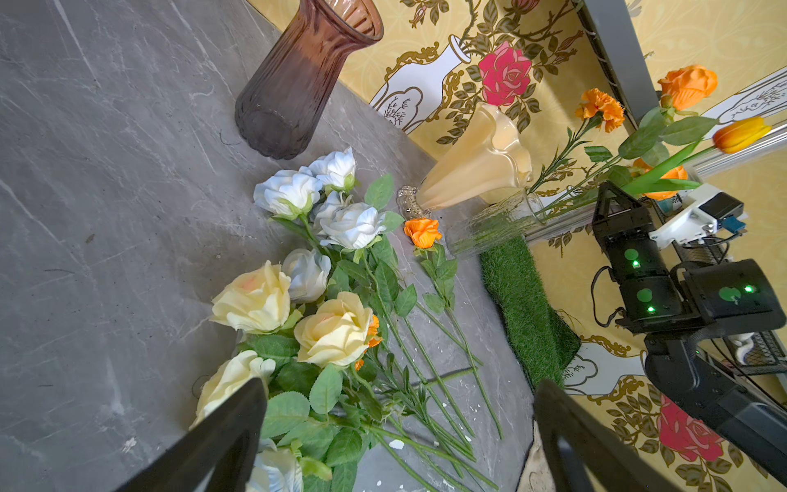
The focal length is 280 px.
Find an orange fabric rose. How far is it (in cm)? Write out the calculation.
Pixel: (422, 231)
Endpoints: (409, 237), (437, 228)
Size in pixels = √((437 − 409)² + (237 − 228)²) = 29 px
True size ≈ 5.8 cm
Depth = focal length × true size ÷ size in pixels = 280 × 5.8 ÷ 29 = 56.0 cm
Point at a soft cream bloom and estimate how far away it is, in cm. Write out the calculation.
Pixel: (252, 303)
Endpoints: (236, 278), (272, 331)
Size in pixels = √((272 − 236)² + (331 − 278)²) = 64 px
True size ≈ 5.7 cm
Depth = focal length × true size ÷ size in pixels = 280 × 5.7 ÷ 64 = 24.9 cm
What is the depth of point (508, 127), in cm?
44.5
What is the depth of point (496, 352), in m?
0.606
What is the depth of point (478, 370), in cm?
54.1
